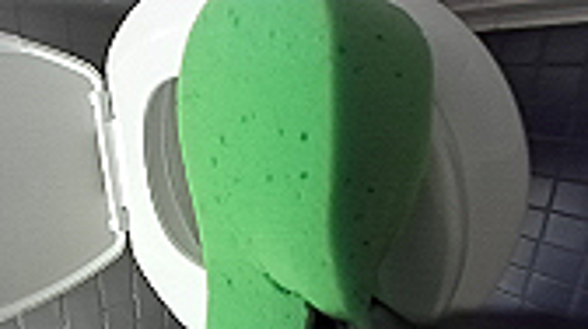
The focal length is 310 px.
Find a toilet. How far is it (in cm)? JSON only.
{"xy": [96, 190], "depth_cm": 44.3}
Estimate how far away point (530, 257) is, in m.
0.452
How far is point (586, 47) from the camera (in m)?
0.379
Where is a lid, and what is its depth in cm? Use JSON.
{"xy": [61, 232], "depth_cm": 42.4}
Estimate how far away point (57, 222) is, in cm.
42.1
